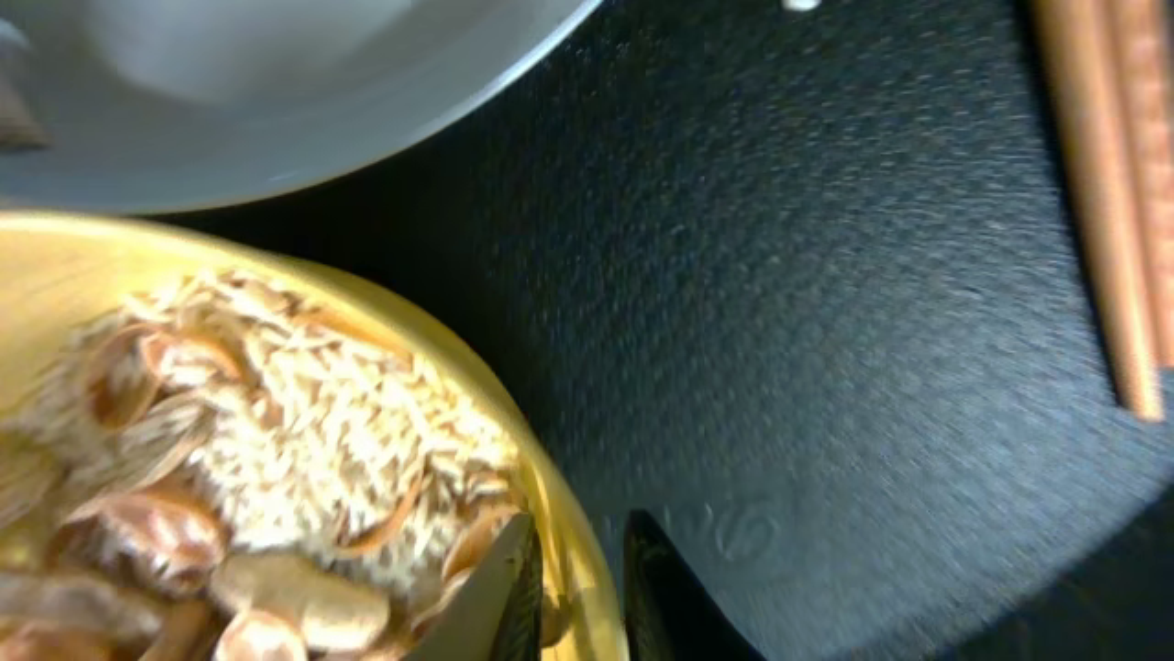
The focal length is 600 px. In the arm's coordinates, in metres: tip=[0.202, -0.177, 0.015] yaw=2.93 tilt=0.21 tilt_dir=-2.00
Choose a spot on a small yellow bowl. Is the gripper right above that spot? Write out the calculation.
Small yellow bowl: pixel (79, 259)
Going straight down, the gripper lands at: (582, 540)
Offset right in the picture: about -0.076 m
Offset up in the picture: about 0.044 m
Picture right, in the arm's axes = (cos(yaw), sin(yaw)) = (cos(2.93), sin(2.93)) = (-0.978, 0.210)
Picture up, in the arm's axes = (-sin(yaw), cos(yaw)) = (-0.210, -0.978)
Move = offset right * picture right + offset up * picture up = -0.076 * (-0.978, 0.210) + 0.044 * (-0.210, -0.978) = (0.065, -0.059) m
Goal = tip + move = (0.202, -0.177) + (0.065, -0.059) = (0.267, -0.236) m
Distance to move = sqrt(0.065^2 + (-0.059)^2) = 0.088 m
Lined up (within 0.02 m)? 0.088 >= 0.02, so no
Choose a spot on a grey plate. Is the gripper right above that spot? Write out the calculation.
Grey plate: pixel (153, 153)
Going straight down, the gripper lands at: (582, 540)
Offset right in the picture: about -0.064 m
Offset up in the picture: about 0.060 m
Picture right, in the arm's axes = (cos(yaw), sin(yaw)) = (cos(2.93), sin(2.93)) = (-0.978, 0.210)
Picture up, in the arm's axes = (-sin(yaw), cos(yaw)) = (-0.210, -0.978)
Move = offset right * picture right + offset up * picture up = -0.064 * (-0.978, 0.210) + 0.060 * (-0.210, -0.978) = (0.050, -0.072) m
Goal = tip + move = (0.202, -0.177) + (0.050, -0.072) = (0.252, -0.249) m
Distance to move = sqrt(0.050^2 + (-0.072)^2) = 0.088 m
Lined up (within 0.02 m)? 0.088 >= 0.02, so no
